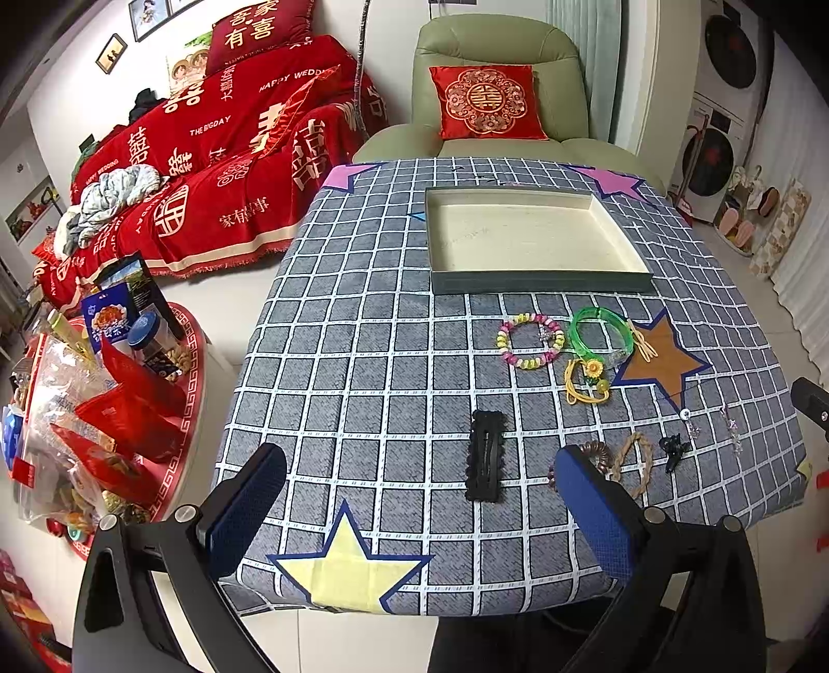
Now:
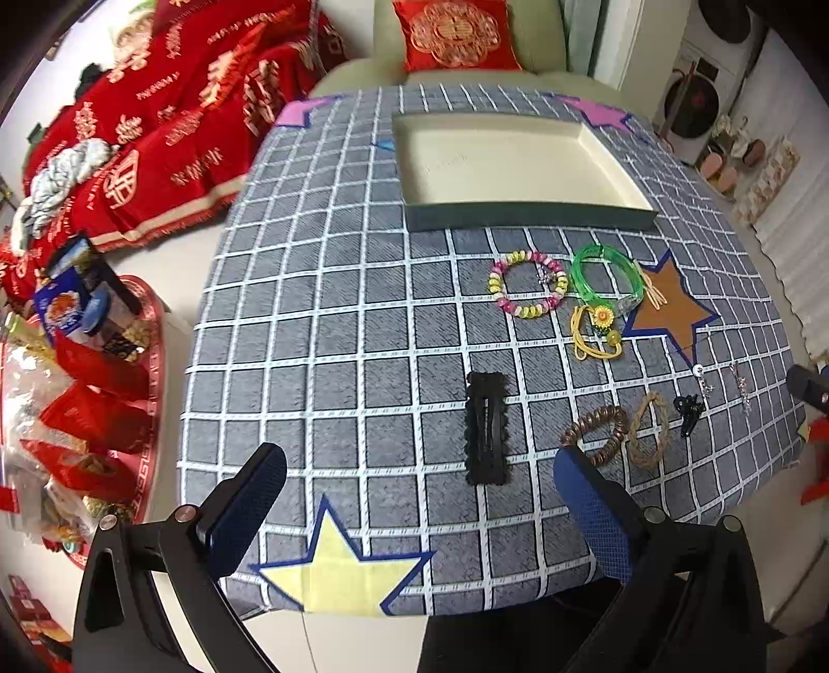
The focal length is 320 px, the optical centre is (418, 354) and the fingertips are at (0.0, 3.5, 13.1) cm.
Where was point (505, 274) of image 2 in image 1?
[512, 332]
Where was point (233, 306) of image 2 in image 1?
[282, 343]
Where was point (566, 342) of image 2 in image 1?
[559, 390]
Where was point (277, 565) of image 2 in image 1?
[293, 557]
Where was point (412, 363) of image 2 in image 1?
[428, 400]
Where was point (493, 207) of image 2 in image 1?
[506, 275]
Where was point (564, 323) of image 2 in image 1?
[559, 374]
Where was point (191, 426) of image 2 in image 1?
[234, 435]
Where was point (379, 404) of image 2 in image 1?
[398, 431]
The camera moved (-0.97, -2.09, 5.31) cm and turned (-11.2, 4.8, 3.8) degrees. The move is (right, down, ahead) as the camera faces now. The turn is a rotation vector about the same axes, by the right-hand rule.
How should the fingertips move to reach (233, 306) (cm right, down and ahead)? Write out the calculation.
Match in image 1: (282, 343)
Lens distortion: too large to triangulate
Depth by eye ≈ 26.2 cm
Right of the camera ≈ -17.3 cm
Down from the camera ≈ -4.5 cm
From the fingertips = (right, down, depth) - fingertips = (-17.3, -4.5, 26.2) - (0.0, 3.5, 13.1) = (-17.3, -8.0, 13.1) cm
Between the fingers? no
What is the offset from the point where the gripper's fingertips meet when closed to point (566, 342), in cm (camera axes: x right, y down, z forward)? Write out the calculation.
Match in image 1: (559, 390)
Lens distortion: small
With the camera's turn undone = (559, 390) rotated by (11.2, -4.8, -3.8) degrees = (528, 319)
Disparity in x = 528 - 566 = -38 px
Pixels from centre = 528 - 418 = 110 px
Depth = (focal length * move right - pixels from centre * move ahead) / disparity = (320 * (-0.97) - 110 * 5.31) / (-38) = (-310.4 - 584.1) / (-38) = -894.5 / (-38) = 23.5 cm
Right of the camera ≈ 11.7 cm
Down from the camera ≈ -0.9 cm
From the fingertips = (right, down, depth) - fingertips = (11.7, -0.9, 23.5) - (0.0, 3.5, 13.1) = (11.7, -4.4, 10.4) cm
Between the fingers? no
